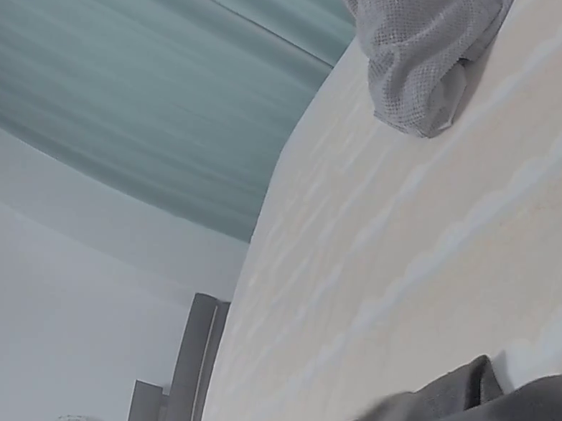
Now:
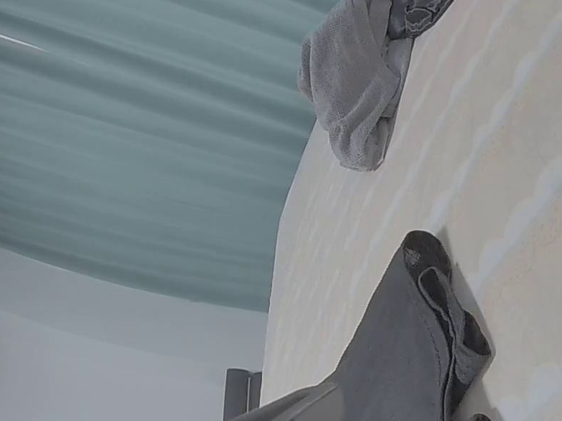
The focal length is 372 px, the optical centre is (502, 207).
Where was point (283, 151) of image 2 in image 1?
[305, 84]
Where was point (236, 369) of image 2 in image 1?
[205, 295]
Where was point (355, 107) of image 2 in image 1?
[424, 30]
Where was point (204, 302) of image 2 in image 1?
[189, 218]
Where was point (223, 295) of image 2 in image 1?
[209, 215]
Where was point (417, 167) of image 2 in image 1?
[543, 167]
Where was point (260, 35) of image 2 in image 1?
out of view
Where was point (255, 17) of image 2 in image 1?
out of view
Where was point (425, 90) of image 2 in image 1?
out of view
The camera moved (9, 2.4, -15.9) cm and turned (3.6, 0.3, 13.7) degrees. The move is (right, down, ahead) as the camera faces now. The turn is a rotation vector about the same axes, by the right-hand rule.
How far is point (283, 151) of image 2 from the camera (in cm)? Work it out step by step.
Match in image 1: (305, 84)
Lens distortion: too large to triangulate
Depth by eye: about 170.8 cm
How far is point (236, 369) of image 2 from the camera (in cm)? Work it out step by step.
Match in image 1: (205, 295)
Lens distortion: too large to triangulate
Depth by eye: about 208.4 cm
